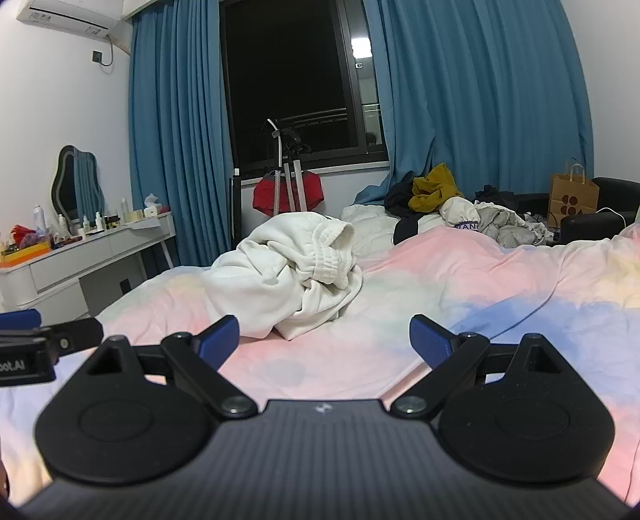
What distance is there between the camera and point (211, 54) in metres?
1.64

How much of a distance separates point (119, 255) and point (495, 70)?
240.0 cm

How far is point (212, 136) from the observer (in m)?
1.78

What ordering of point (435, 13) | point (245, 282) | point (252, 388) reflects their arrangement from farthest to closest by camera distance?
point (435, 13)
point (245, 282)
point (252, 388)

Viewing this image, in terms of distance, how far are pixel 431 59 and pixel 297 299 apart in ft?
5.28

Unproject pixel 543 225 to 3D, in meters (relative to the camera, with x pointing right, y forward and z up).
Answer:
(0.983, 1.069, 0.122)

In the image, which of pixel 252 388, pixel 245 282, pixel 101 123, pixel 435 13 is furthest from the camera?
pixel 101 123

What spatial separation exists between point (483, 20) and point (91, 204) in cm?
279.6

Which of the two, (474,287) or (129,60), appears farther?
(129,60)

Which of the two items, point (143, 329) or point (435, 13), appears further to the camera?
point (435, 13)

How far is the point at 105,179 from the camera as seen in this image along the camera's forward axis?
5.706 feet

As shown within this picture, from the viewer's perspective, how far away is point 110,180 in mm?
1791

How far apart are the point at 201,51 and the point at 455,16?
172.2 centimetres

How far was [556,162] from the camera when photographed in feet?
4.22

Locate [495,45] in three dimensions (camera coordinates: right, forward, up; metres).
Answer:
(0.985, 1.191, 1.198)

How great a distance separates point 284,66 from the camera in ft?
5.83

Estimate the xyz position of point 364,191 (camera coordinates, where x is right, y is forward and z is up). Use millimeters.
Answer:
(215, 1590, 335)

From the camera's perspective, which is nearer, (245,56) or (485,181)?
(485,181)

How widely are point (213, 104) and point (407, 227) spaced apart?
150.3cm

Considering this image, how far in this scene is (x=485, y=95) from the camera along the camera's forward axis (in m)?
1.33

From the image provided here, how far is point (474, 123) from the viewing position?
1.38 m

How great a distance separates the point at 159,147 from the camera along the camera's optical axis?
1923mm

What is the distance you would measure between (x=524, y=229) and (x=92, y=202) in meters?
2.53
